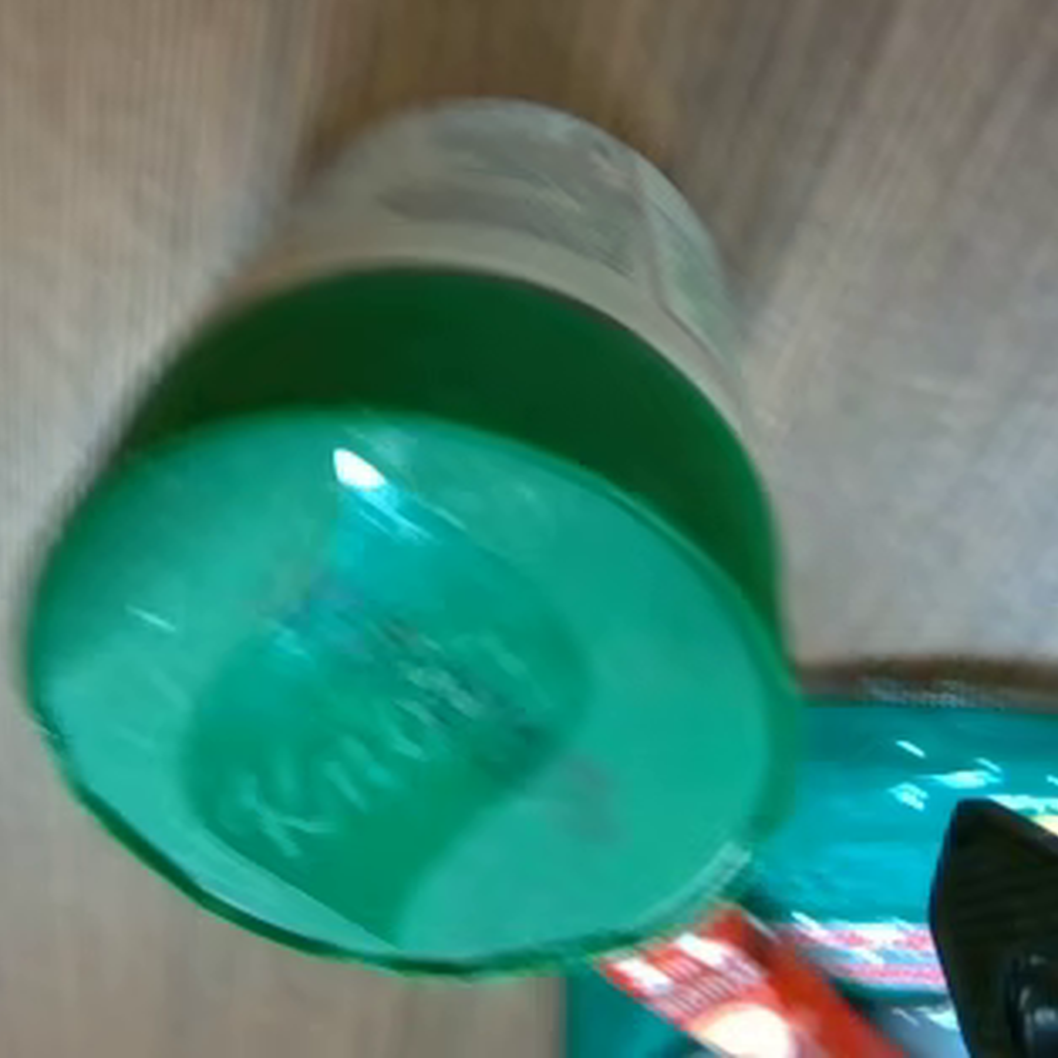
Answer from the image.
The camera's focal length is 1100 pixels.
Sliding the lid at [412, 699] over to the red packet would move it in the image in this vertical direction: down.
Moving the red packet over to the lid requires a horizontal shift in the frame to the left.
depth from camera, the red packet vs the lid: farther
